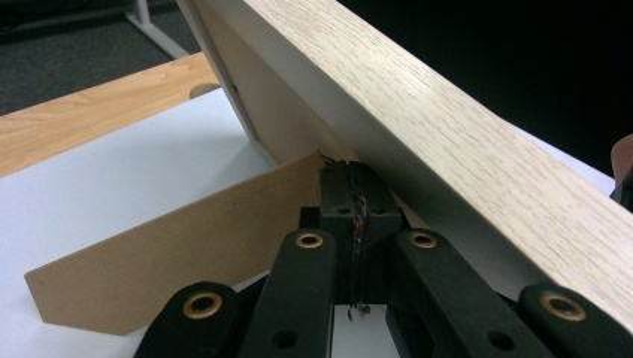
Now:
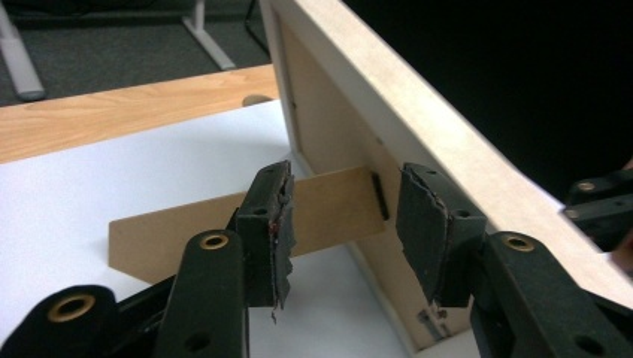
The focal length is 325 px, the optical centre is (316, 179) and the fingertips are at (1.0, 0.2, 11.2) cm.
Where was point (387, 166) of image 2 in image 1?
[336, 147]
